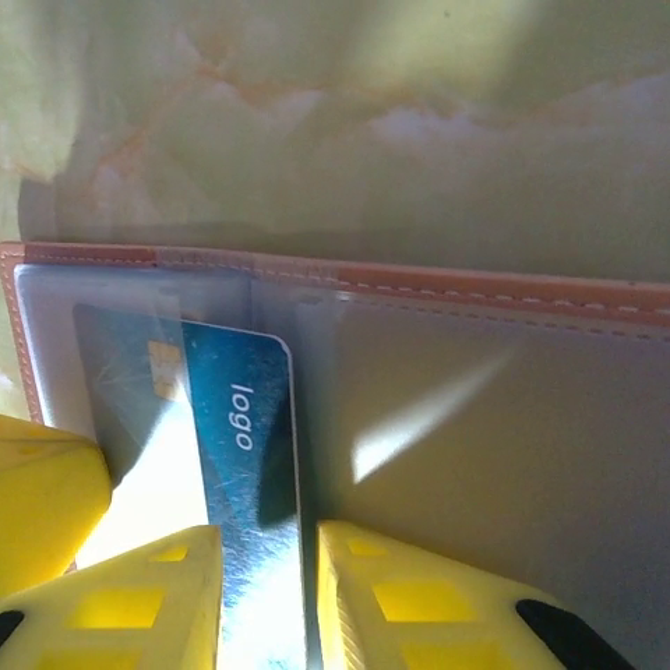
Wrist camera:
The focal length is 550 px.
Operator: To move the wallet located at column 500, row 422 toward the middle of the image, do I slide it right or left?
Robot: left
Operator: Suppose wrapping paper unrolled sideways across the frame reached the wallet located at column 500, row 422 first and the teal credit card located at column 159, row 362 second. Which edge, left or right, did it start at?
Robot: right
